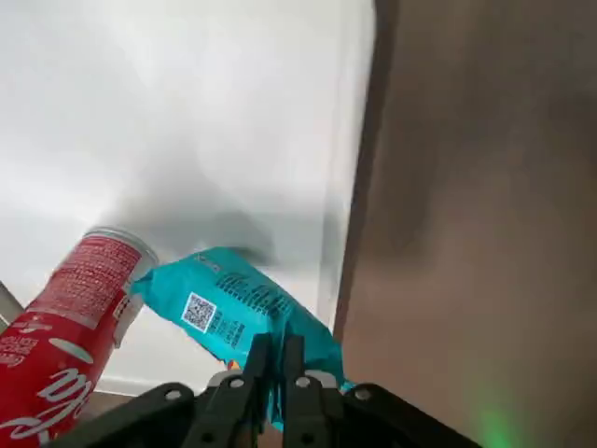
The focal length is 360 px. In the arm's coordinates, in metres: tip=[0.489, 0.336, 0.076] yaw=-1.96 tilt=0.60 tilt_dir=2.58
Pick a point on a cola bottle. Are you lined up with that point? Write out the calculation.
Cola bottle: pixel (64, 318)
Where the gripper would land if lowered vertically: (300, 235)
Gap right in the image ≈ -0.110 m
Gap up in the image ≈ -0.007 m
Image right, in the arm's axes = (cos(yaw), sin(yaw)) = (cos(-1.96), sin(-1.96)) = (-0.379, -0.925)
Image up, in the arm's axes = (-sin(yaw), cos(yaw)) = (0.925, -0.379)
Move = gap right × image right + gap up × image up = -0.110 × (-0.379, -0.925) + (-0.007) × (0.925, -0.379) = (0.035, 0.104) m
New position = tip + move = (0.489, 0.336) + (0.035, 0.104) = (0.524, 0.440) m
Distance to move = √(0.035² + 0.104²) = 0.110 m
Lined up (within 0.02 m)? 0.110 ≥ 0.02, so no
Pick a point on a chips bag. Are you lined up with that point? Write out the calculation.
Chips bag: pixel (238, 302)
Where the gripper would land if lowered vertically: (300, 235)
Gap right in the image ≈ -0.021 m
Gap up in the image ≈ 0.014 m (measured in the arm's xy plane; from this camera angle, the point appears below the landing spot)
Image right, in the arm's axes = (cos(yaw), sin(yaw)) = (cos(-1.96), sin(-1.96)) = (-0.379, -0.925)
Image up, in the arm's axes = (-sin(yaw), cos(yaw)) = (0.925, -0.379)
Move = gap right × image right + gap up × image up = -0.021 × (-0.379, -0.925) + 0.014 × (0.925, -0.379) = (0.021, 0.014) m
New position = tip + move = (0.489, 0.336) + (0.021, 0.014) = (0.510, 0.350) m
Distance to move = √(0.021² + 0.014²) = 0.025 m
Lined up (within 0.02 m)? 0.025 ≥ 0.02, so no
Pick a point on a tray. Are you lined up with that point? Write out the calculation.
Tray: pixel (187, 102)
Where the gripper would land if lowered vertically: (300, 235)
Gap right in the image ≈ -0.052 m
Gap up in the image ≈ 0.079 m
Image right, in the arm's axes = (cos(yaw), sin(yaw)) = (cos(-1.96), sin(-1.96)) = (-0.379, -0.925)
Image up, in the arm's axes = (-sin(yaw), cos(yaw)) = (0.925, -0.379)
Move = gap right × image right + gap up × image up = -0.052 × (-0.379, -0.925) + 0.079 × (0.925, -0.379) = (0.093, 0.018) m
New position = tip + move = (0.489, 0.336) + (0.093, 0.018) = (0.582, 0.354) m
Distance to move = √(0.093² + 0.018²) = 0.095 m
Lined up (within 0.02 m)? 0.095 ≥ 0.02, so no
